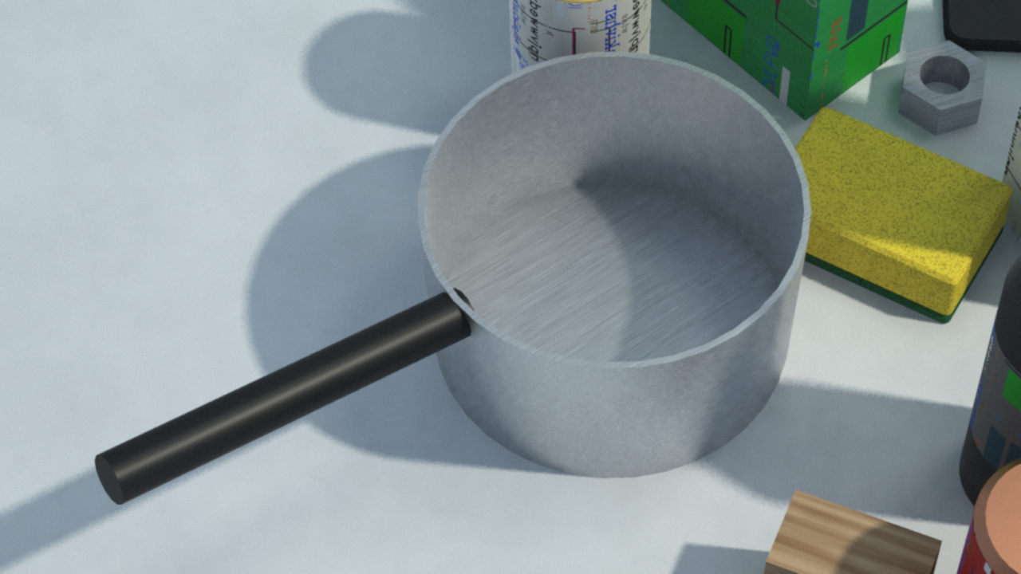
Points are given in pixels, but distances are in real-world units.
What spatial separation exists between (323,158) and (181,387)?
14.4cm

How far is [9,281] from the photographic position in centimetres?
117.1

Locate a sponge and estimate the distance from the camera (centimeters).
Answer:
(897, 214), 113.9 centimeters

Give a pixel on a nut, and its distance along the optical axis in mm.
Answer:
[944,70], 1219 mm

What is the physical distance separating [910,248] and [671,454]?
14.8cm

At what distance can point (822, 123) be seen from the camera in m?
1.170

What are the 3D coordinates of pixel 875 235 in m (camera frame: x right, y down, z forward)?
(0.167, -0.023, 1.132)

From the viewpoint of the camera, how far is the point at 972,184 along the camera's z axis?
3.765 ft

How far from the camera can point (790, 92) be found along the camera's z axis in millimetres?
1209

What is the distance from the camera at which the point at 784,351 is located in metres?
1.110

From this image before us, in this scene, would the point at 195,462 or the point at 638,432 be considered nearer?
the point at 195,462

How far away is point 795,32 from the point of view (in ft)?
3.848

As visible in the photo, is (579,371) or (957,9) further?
(957,9)

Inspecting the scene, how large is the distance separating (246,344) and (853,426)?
0.281 meters

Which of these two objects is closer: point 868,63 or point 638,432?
point 638,432

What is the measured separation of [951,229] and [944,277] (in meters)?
0.027

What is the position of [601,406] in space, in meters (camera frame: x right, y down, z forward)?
(0.039, 0.051, 1.050)

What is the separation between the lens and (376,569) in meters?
1.080

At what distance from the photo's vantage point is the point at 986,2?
4.082 feet
